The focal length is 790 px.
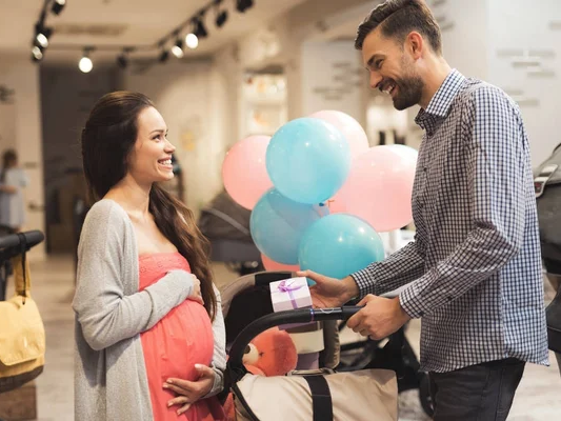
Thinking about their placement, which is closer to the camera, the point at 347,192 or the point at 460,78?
the point at 460,78

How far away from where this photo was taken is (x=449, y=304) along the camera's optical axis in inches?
71.9

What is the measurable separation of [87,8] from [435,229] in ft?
31.4

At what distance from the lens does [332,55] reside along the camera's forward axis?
10.5 m

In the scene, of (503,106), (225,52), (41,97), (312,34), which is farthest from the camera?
(41,97)

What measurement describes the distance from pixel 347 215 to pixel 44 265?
10609 mm

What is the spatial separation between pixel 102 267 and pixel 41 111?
16278mm

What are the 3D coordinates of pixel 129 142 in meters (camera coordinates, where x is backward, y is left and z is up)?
(-2.02, 0.38, 0.17)

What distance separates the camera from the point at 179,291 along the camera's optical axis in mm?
1975

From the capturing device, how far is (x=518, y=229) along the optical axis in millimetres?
1687

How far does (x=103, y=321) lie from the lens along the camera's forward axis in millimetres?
1835

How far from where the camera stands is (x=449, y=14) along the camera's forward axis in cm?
682

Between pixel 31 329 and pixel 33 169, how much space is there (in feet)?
38.8

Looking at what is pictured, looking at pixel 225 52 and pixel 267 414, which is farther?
pixel 225 52

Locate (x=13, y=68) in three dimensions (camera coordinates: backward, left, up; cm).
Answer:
(-1415, 479, 253)

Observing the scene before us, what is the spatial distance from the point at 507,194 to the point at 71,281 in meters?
9.49

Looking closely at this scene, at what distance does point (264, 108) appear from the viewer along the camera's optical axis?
13.0 metres

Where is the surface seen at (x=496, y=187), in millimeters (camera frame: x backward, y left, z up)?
(-1677, -457, 48)

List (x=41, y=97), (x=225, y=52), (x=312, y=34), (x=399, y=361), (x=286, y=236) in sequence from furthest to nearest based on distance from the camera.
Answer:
(x=41, y=97) > (x=225, y=52) > (x=312, y=34) > (x=286, y=236) > (x=399, y=361)

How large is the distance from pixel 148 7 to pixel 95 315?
930 cm

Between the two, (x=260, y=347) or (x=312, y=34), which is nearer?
(x=260, y=347)

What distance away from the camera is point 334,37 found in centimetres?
1010

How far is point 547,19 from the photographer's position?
654cm
